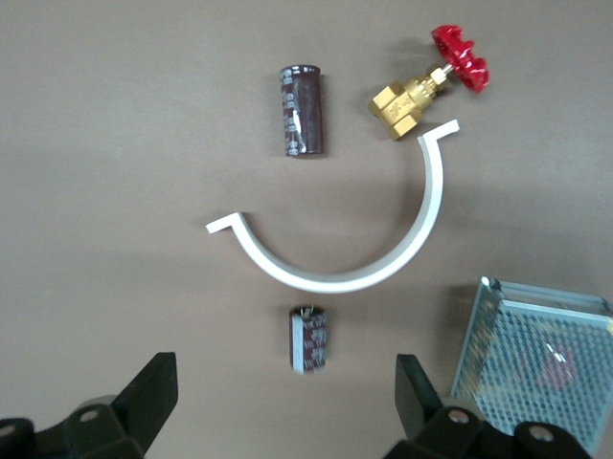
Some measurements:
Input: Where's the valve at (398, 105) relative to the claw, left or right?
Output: Right
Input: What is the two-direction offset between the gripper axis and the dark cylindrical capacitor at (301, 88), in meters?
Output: Right: 0.004 meters, up: 0.155 meters
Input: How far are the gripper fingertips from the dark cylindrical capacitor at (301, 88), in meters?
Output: Roughly 0.189 meters
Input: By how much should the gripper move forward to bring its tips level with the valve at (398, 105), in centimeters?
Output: Roughly 10.8 centimeters
